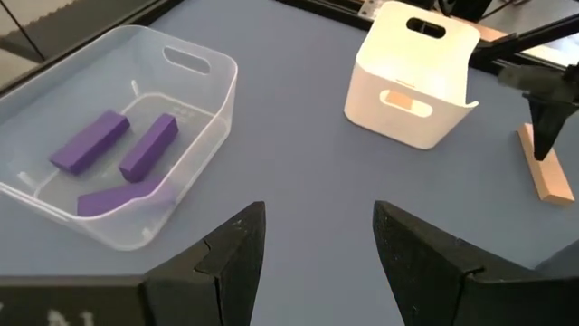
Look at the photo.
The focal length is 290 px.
From the viewpoint of this photo, the point at (x=364, y=215) is 29.7 cm away.
From where the picture was taken, the point at (x=142, y=269) is about 23.9 cm away.
Of the point at (x=488, y=246) and the point at (x=555, y=44), the shallower in depth is the point at (x=488, y=246).
The photo places the point at (x=42, y=113) at a depth of 25.3 cm.
Of the point at (x=464, y=43) and the point at (x=109, y=191), the more distant from the viewpoint is the point at (x=464, y=43).
The distance from the point at (x=488, y=246) to the point at (x=142, y=269) is 32.7 cm.
